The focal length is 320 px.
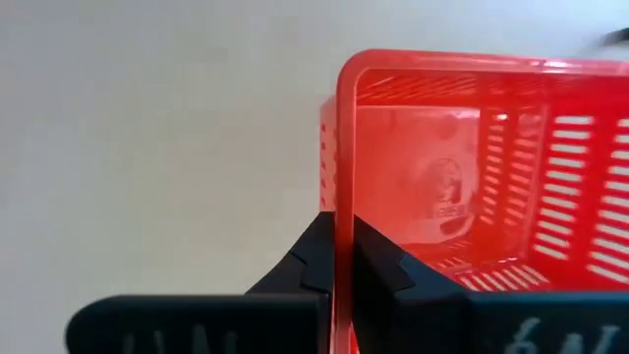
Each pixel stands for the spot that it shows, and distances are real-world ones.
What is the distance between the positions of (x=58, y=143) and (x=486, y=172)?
0.263 metres

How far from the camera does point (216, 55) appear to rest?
210mm

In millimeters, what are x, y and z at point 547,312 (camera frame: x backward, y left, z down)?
(-36, -26, 15)

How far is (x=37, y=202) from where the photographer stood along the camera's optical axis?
0.195 m

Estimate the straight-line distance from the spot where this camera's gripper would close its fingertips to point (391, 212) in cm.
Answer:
8.7

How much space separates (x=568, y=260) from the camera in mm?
174

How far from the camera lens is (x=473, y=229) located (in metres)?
0.197

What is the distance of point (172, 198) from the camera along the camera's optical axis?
0.215m

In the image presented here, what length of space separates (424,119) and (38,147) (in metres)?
0.232

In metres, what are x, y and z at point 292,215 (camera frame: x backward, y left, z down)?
(-0.239, 0.016, 0.028)

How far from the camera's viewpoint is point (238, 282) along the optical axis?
0.236m

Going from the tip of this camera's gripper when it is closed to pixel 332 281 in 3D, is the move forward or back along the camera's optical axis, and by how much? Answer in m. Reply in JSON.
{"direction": "back", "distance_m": 0.045}

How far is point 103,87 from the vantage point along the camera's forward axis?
0.196m

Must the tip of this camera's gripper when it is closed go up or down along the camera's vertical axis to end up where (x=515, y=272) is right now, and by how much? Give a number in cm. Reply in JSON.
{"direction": "down", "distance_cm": 3.6}

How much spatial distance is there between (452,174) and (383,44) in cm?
11.3

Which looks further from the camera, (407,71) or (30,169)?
(30,169)

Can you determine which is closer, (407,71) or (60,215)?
(407,71)

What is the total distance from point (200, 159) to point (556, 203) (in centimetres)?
22.0

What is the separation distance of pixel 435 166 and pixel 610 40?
0.256 metres

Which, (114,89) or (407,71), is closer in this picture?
(407,71)

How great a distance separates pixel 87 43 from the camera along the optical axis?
190mm

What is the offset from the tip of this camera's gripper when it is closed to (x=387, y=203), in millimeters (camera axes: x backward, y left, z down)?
(-79, -33, -4)

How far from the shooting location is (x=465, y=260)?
19.2 centimetres

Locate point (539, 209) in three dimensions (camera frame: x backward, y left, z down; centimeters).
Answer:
(-18.7, -13.3, 1.9)

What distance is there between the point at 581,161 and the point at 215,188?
0.220m
